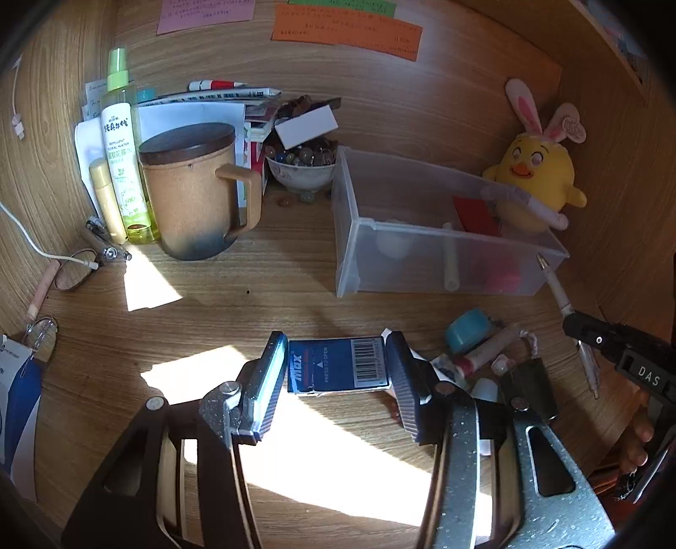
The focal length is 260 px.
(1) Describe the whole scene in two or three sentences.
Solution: A wooden desk nook lit by patches of sunlight holds a green spray bottle, a brown mug with a dark lid, a patterned bowl of small items, a clear plastic bin and a yellow plush toy. Handwritten paper notes are stuck to the back wall, and small items such as a pen lie on the right. In the foreground, a black gripper holds a small blue box with a barcode.
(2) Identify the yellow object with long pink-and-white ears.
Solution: It is a plush toy chick wearing bunny ears.
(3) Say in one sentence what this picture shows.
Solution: A gripper holds a small blue box above a cluttered wooden desk surface with assorted personal items around it.
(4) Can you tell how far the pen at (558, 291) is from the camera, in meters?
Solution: roughly 0.163 m
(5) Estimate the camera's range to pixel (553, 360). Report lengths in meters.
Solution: roughly 0.193 m
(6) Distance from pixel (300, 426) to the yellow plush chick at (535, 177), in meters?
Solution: roughly 0.442 m
